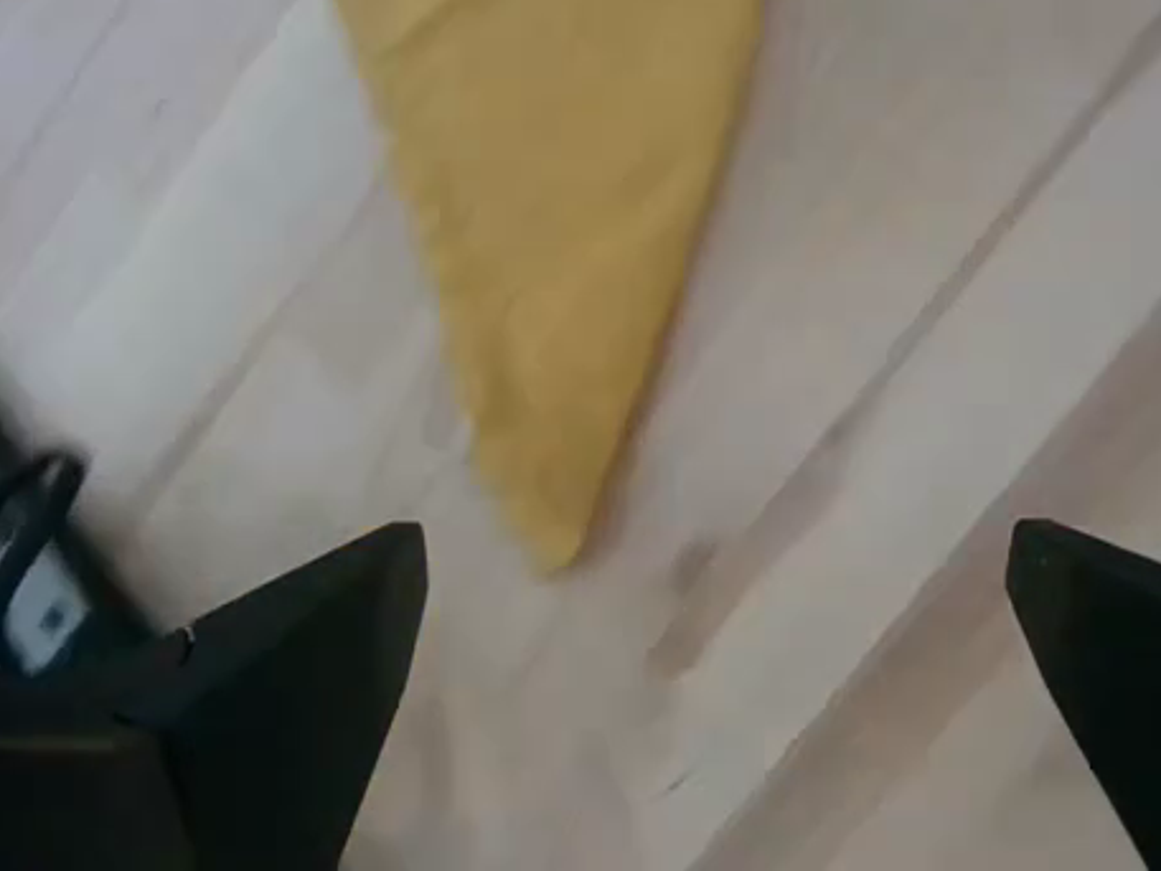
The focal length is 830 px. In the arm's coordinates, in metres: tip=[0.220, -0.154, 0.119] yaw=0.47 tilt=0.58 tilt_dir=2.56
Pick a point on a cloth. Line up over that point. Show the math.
Cloth: at (555, 186)
Spot straight below the gripper: (830, 552)
Error right in the picture: about -0.083 m
Error up in the picture: about 0.117 m
Picture right, in the arm's axes = (cos(yaw), sin(yaw)) = (cos(0.47), sin(0.47)) = (0.892, 0.453)
Picture up, in the arm's axes = (-sin(yaw), cos(yaw)) = (-0.453, 0.892)
Move = error right * picture right + error up * picture up = -0.083 * (0.892, 0.453) + 0.117 * (-0.453, 0.892) = (-0.127, 0.067) m
New position = tip + move = (0.220, -0.154) + (-0.127, 0.067) = (0.093, -0.087) m
Distance to move = sqrt((-0.127)^2 + 0.067^2) = 0.144 m
Already lined up (within 0.02 m)? 0.144 >= 0.02, so no
